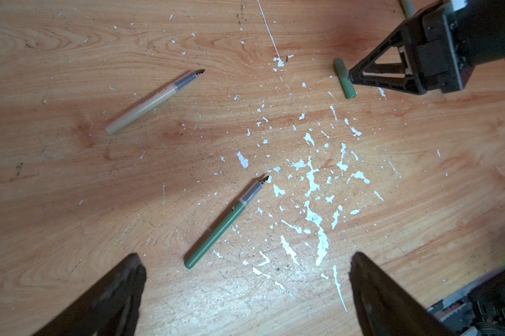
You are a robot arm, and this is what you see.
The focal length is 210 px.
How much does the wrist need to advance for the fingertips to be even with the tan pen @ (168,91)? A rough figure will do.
approximately 7 inches
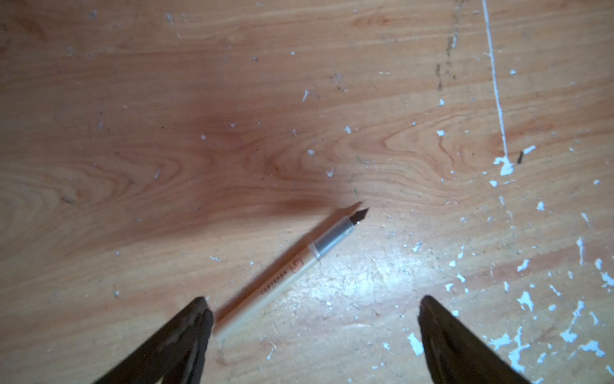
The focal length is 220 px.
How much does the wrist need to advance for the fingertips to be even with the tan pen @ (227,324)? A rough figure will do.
approximately 1 inch
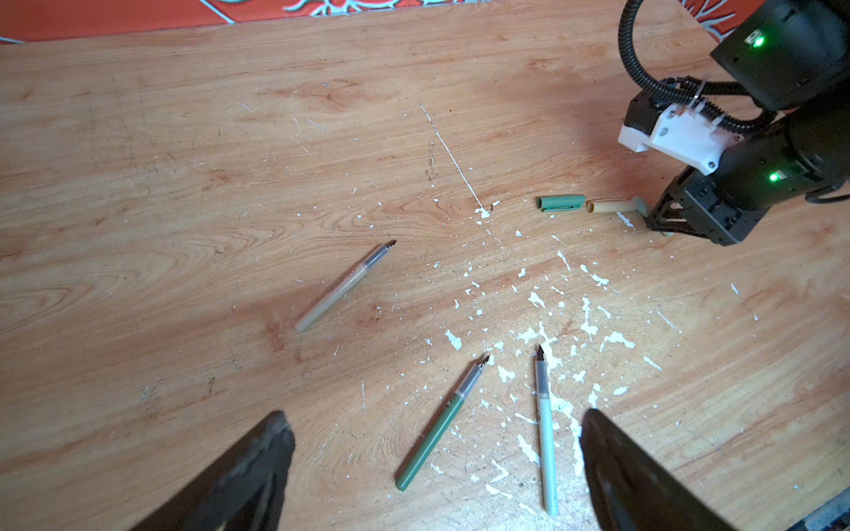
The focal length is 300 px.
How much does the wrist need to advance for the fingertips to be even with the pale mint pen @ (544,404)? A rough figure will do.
approximately 5 inches
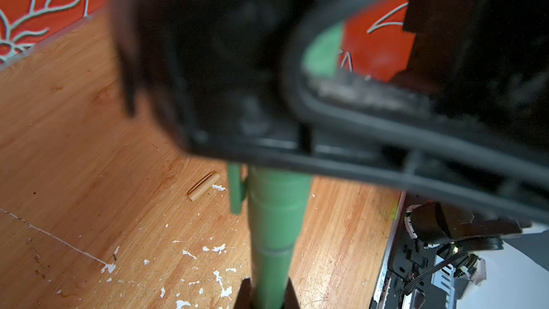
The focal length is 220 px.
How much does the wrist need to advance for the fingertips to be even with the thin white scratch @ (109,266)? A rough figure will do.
approximately 5 inches
